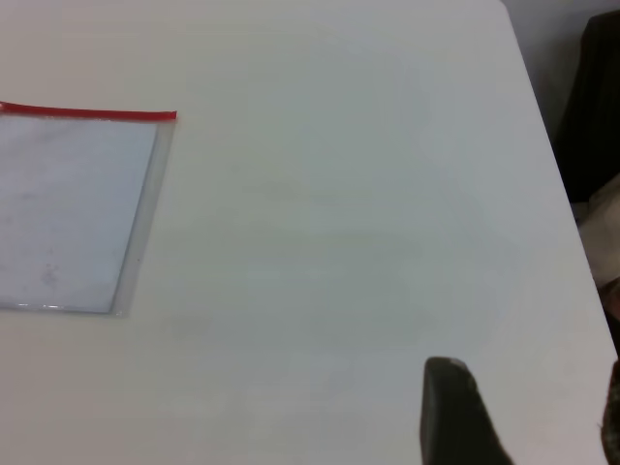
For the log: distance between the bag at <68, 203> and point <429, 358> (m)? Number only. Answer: 0.362
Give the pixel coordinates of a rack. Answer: No rack in this image.
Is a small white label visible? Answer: No.
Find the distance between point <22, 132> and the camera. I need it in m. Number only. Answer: 0.611
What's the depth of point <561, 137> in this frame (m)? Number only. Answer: 1.073
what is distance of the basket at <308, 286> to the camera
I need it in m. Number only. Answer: No basket in view.
